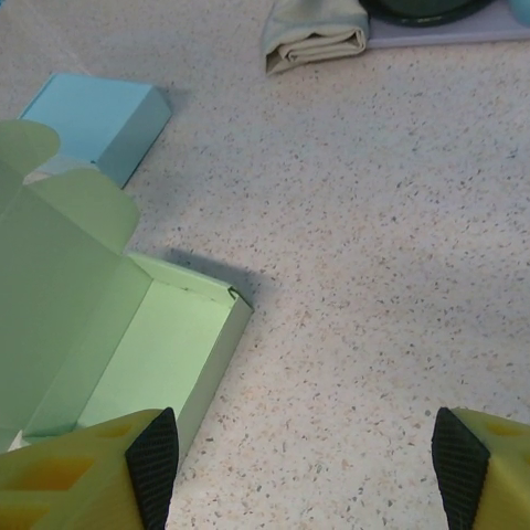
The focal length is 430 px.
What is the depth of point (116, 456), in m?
0.068
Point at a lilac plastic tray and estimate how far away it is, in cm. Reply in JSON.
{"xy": [494, 22], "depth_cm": 38.5}
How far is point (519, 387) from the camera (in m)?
0.262
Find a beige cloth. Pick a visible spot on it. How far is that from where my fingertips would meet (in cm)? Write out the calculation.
Where the fingertips would meet: at (305, 430), depth ~ 9.3 cm
Beige cloth: at (305, 30), depth ~ 39.0 cm
Forward = object depth - fingertip depth = 39.0 - 9.3 = 29.7 cm
Right of the fingertips ~ 0.5 cm
Down from the fingertips ~ -25.2 cm
Straight-line distance = sqrt(forward**2 + right**2 + down**2) = sqrt(29.7**2 + 0.5**2 + (-25.2)**2) = 39.0 cm
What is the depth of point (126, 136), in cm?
41.5
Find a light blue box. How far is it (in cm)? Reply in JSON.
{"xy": [106, 120], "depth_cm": 41.9}
